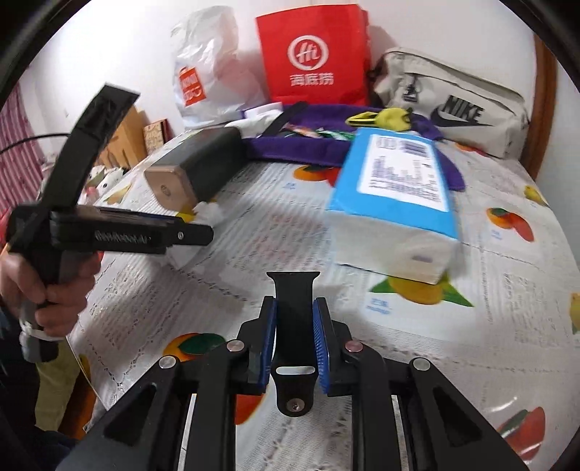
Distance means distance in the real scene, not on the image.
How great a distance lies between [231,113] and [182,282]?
1.465 ft

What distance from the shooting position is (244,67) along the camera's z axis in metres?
0.40

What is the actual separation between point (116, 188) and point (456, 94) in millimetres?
718

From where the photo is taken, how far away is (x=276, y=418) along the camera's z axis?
105mm

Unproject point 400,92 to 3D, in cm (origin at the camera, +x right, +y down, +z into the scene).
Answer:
(21.1, -31.0, 33.3)

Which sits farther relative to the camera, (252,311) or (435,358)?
(252,311)

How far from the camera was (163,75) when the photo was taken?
553 mm

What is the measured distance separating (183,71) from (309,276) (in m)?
0.57

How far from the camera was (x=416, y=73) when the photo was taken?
11.13 inches

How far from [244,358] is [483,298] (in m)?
0.18

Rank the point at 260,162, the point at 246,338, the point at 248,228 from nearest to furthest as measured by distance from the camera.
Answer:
1. the point at 246,338
2. the point at 248,228
3. the point at 260,162

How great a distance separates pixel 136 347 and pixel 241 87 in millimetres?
534

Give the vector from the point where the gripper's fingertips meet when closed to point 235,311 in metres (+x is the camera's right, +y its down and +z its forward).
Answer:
(-0.045, 0.011, 0.027)

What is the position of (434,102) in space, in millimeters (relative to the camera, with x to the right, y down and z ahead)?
(266, -275, 297)

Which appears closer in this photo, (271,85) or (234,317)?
(234,317)

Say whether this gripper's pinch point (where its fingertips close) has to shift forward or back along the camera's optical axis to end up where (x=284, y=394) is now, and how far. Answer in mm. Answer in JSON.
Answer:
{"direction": "back", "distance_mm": 36}

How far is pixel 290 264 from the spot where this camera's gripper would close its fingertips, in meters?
0.06

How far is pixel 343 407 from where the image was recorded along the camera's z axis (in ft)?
0.34

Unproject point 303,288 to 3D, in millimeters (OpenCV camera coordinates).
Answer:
(5, 24, 127)

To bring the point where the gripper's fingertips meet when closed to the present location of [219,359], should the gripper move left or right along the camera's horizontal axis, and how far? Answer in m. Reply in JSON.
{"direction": "left", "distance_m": 0.027}

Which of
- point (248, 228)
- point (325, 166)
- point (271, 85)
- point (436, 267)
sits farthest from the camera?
point (271, 85)

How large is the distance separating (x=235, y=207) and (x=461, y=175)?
297 mm

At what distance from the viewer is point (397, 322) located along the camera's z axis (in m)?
0.13

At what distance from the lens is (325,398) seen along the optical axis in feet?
0.36

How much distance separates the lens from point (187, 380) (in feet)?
0.20

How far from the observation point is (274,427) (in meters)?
0.10

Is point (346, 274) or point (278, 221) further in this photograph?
point (278, 221)
